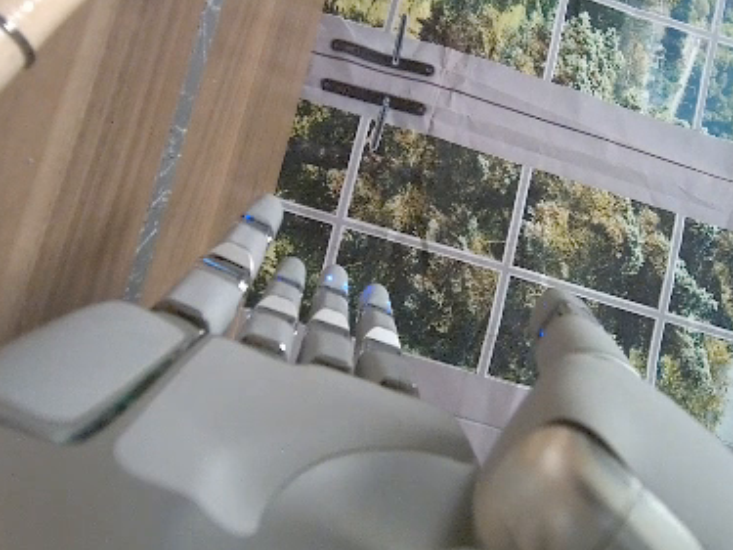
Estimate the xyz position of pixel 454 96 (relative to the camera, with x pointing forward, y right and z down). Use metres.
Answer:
(0.500, 0.104, -0.194)

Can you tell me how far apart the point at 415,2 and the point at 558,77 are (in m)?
0.19

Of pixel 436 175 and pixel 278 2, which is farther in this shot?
pixel 436 175

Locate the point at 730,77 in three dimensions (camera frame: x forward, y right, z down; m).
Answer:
(0.513, 0.454, -0.228)

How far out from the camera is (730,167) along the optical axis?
1.669 ft

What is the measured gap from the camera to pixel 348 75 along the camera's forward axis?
0.50 metres

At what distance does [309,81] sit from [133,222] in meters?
0.34

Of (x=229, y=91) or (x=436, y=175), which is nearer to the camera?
(x=229, y=91)

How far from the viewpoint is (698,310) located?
0.50 metres

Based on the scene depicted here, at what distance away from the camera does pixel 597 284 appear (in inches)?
19.61

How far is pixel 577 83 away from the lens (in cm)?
50.7

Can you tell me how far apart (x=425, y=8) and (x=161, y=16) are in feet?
1.32

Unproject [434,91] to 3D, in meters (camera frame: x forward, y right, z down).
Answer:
(0.500, 0.081, -0.200)

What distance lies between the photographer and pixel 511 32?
1.664ft

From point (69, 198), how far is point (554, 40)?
537mm

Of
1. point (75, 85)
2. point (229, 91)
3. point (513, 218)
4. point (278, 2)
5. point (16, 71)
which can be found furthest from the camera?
point (513, 218)

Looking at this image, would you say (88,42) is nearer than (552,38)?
Yes

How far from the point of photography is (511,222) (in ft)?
1.63

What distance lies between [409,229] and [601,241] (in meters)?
0.23

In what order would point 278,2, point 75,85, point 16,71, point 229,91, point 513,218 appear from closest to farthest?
1. point 16,71
2. point 75,85
3. point 229,91
4. point 278,2
5. point 513,218

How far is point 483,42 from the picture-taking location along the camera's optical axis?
0.51 metres

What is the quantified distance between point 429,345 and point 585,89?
34.2cm

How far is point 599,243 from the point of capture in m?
0.50
